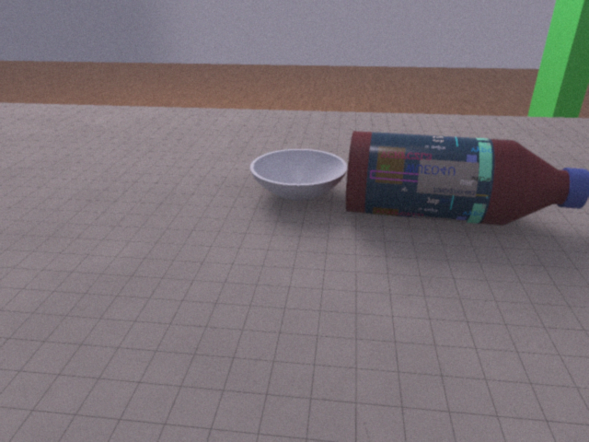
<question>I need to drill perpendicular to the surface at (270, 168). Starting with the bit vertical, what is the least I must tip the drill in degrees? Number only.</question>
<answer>48</answer>
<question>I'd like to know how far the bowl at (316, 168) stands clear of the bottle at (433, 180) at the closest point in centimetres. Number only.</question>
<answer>0.5</answer>
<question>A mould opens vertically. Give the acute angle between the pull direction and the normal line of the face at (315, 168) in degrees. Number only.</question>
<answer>43</answer>
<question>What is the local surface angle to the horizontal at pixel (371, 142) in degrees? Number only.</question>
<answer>21</answer>
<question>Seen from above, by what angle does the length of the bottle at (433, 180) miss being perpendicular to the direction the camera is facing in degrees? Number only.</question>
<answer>12</answer>
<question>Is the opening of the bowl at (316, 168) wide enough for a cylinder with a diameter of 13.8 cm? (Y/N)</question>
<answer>N.</answer>
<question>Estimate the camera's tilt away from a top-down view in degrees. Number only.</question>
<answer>61</answer>
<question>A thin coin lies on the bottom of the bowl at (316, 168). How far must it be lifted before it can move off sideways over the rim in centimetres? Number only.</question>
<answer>2.5</answer>
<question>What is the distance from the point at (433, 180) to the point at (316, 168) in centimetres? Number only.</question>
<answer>13.1</answer>
